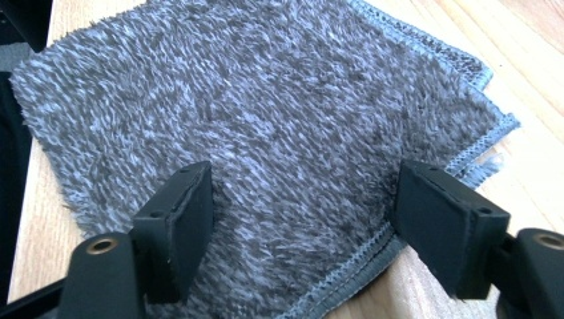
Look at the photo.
Q: Assess if pixel [41, 265] is at a larger distance from the camera than pixel [494, 41]. Return JSON.
A: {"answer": false}
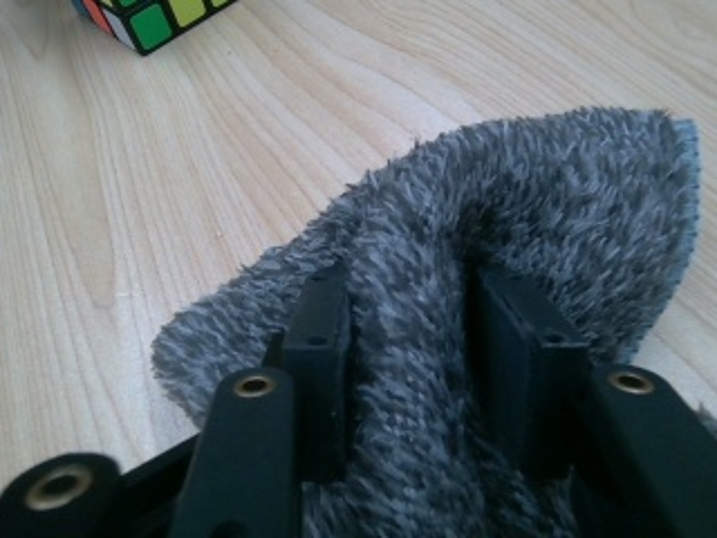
Q: Assess if pixel [14, 108] is at a larger distance from the camera than pixel [191, 290]. Return JSON.
A: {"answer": true}
